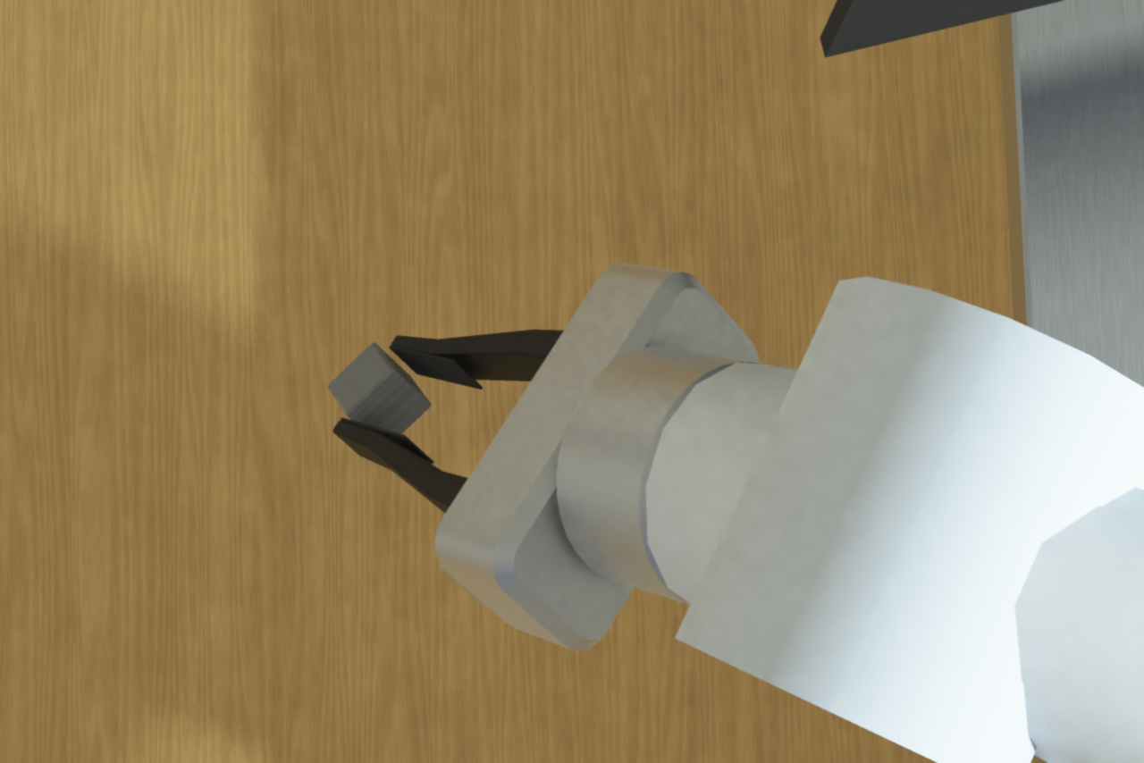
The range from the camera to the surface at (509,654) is 150 cm.
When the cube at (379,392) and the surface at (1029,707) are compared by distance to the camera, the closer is the surface at (1029,707).
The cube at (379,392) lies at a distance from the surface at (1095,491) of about 29 cm.
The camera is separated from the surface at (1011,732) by 50 cm.
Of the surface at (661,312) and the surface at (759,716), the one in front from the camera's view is the surface at (661,312).
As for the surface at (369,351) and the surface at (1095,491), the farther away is the surface at (369,351).
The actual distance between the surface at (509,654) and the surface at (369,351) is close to 80 cm.
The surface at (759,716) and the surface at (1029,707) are 101 cm apart.
